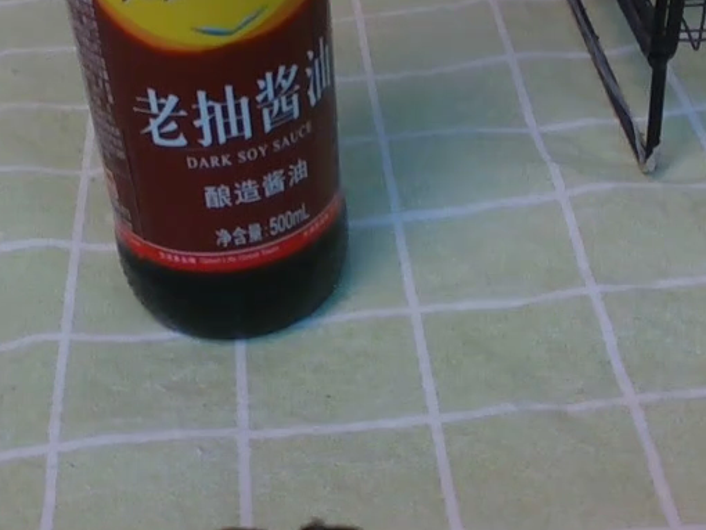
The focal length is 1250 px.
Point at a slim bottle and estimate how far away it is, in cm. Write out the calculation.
Location: (213, 74)
Edges: (81, 70), (333, 53)
Size in the image = sqrt((333 - 81)^2 + (70 - 53)^2) = 253 px
True size ≈ 6.0 cm
Distance = focal length * true size / size in the image = 1250 * 6.0 / 253 = 29.6 cm
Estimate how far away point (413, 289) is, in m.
0.35
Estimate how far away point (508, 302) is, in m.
0.34
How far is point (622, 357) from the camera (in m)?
0.32
